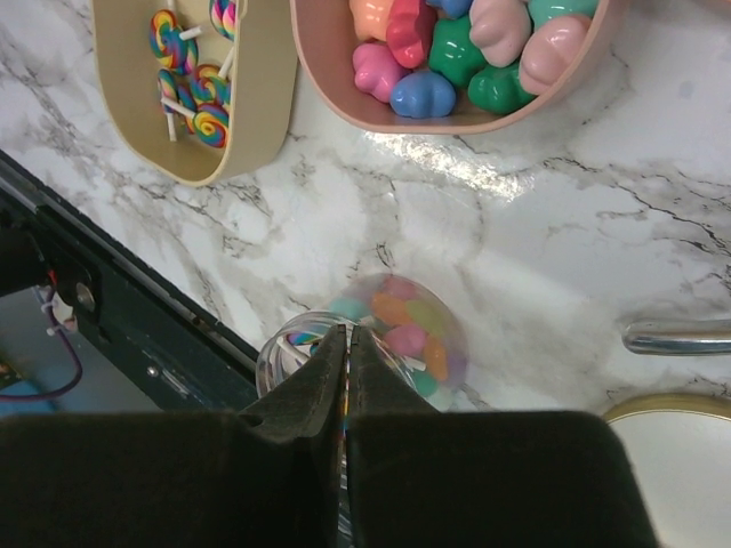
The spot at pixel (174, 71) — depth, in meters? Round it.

That's 0.24 m.

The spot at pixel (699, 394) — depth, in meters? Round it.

Somewhere near 0.17 m.

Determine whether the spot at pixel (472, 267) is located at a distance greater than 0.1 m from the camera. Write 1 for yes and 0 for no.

1

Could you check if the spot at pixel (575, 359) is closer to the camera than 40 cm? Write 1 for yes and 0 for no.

1

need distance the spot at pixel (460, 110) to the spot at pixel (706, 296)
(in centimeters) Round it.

Close to 11 cm.

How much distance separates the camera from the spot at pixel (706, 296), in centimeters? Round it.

Roughly 15 cm from the viewpoint.

